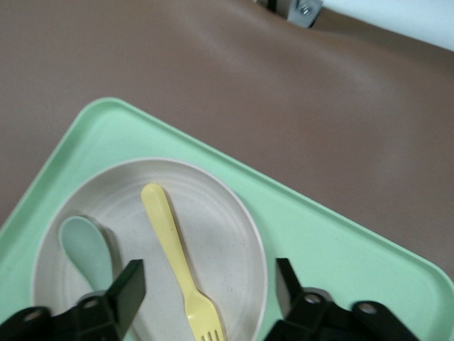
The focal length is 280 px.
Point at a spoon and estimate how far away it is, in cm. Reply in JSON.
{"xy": [88, 249], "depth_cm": 23.5}
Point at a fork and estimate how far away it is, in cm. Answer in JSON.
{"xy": [177, 258], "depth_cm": 23.5}
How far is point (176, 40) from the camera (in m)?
0.301
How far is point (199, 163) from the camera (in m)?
0.261
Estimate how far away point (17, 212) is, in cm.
25.6
